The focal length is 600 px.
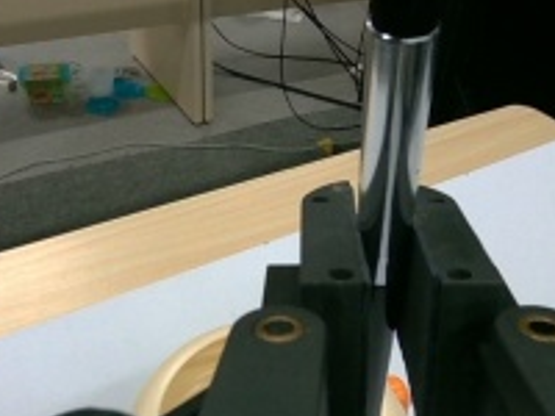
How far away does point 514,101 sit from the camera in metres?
1.374

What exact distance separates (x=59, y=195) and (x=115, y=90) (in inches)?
23.06

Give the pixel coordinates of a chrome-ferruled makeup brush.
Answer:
(395, 92)

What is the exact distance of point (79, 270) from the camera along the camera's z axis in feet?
1.421

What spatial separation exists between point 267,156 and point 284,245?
1.409 m

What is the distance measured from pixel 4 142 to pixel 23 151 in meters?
0.077

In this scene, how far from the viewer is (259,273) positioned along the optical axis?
410 mm

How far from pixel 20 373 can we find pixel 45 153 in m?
1.545

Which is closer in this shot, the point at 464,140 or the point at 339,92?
the point at 464,140

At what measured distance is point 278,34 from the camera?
259.0 cm

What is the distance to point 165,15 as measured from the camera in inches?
66.88

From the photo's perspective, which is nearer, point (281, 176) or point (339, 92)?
point (281, 176)

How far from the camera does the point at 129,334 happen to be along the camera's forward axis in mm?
363

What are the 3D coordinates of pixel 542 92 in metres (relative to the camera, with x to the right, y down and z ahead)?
(0.592, -0.257, 1.294)

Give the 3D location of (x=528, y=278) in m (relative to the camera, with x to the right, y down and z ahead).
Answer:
(0.180, 0.051, 0.420)

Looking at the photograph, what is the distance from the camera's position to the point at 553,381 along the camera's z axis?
0.193ft

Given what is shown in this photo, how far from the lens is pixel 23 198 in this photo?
160.3 cm

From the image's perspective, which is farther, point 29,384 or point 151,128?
point 151,128
